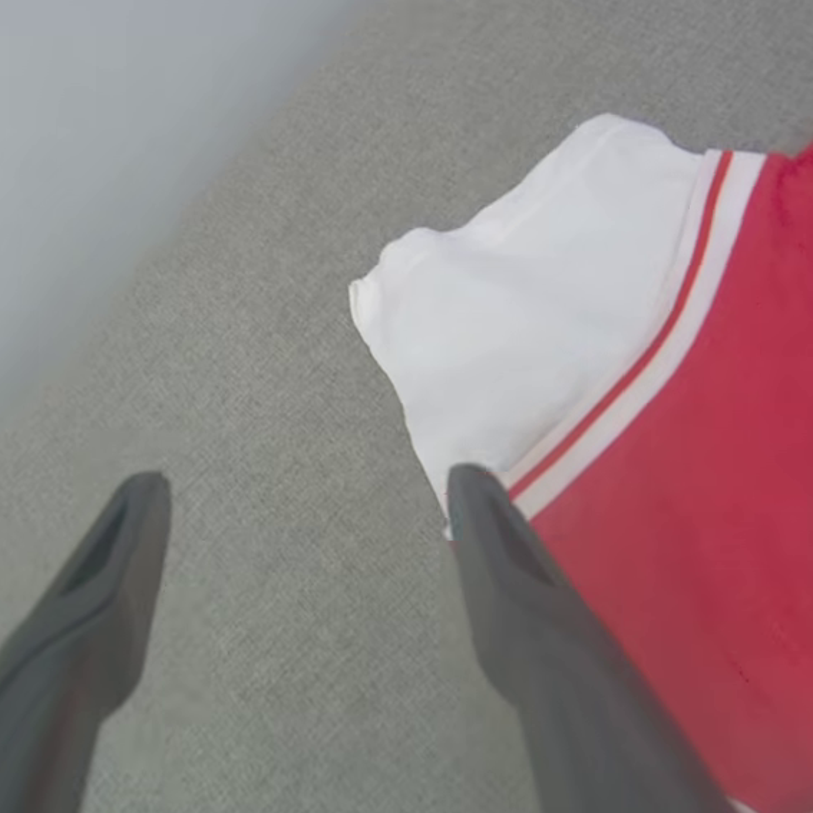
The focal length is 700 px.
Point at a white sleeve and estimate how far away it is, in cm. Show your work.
Pixel: (491, 319)
Endpoints: (397, 394), (701, 207)
Span in the image = √((701 - 397)² + (394 - 207)²) = 357 px
Actual span ≈ 12.9 cm
Distance = focal length · actual span / span in the image = 700 · 12.9 / 357 = 25.3 cm
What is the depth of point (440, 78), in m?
0.327
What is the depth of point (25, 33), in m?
0.388
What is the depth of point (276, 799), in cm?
25.3
